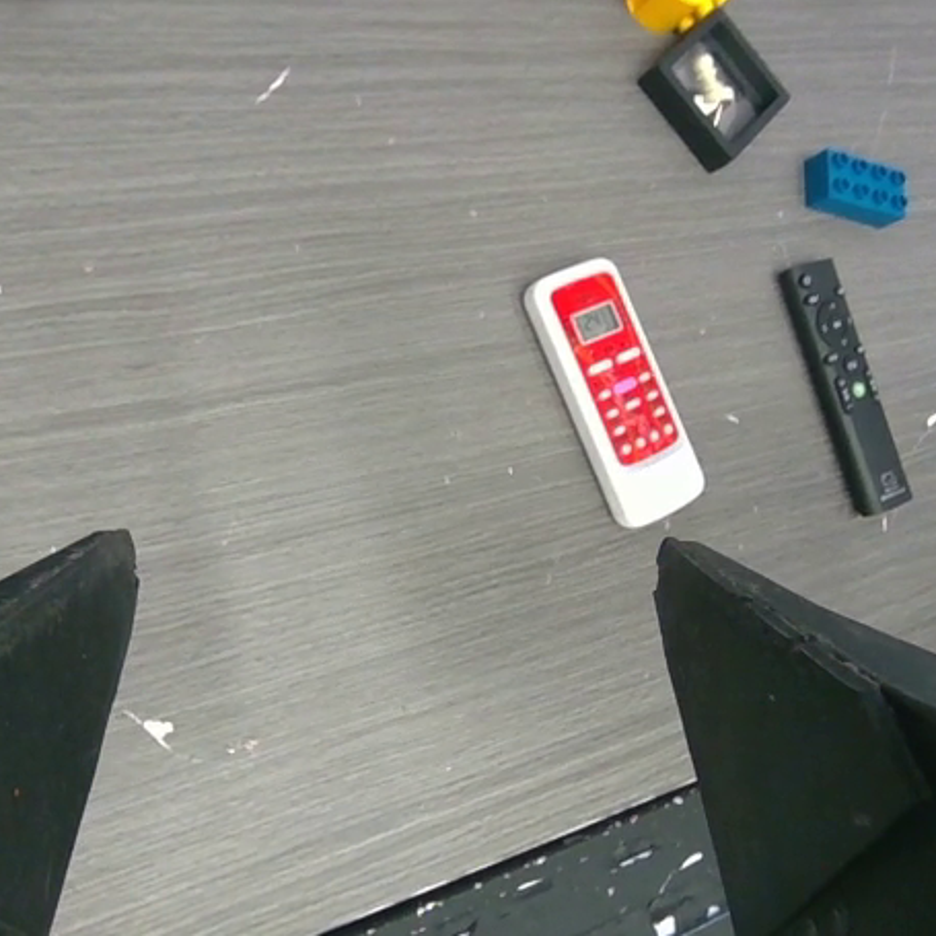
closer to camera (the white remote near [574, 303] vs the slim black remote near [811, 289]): the white remote
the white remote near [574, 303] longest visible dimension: 13.4 cm
